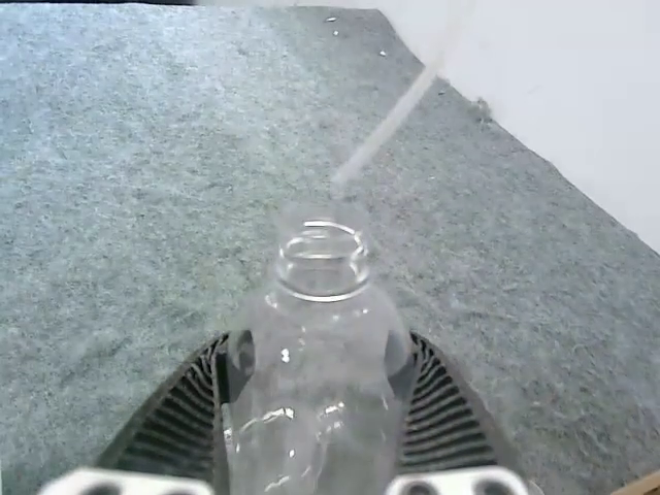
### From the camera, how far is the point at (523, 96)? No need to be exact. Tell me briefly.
Somewhere near 49 cm.

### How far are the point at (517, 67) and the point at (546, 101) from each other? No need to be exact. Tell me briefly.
5 cm or so.

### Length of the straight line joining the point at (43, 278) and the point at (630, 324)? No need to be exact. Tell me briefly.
Close to 38 cm.

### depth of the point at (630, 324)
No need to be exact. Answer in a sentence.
The camera is 34 cm from the point at (630, 324).

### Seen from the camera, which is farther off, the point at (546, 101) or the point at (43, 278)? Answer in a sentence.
The point at (546, 101) is the farther one.

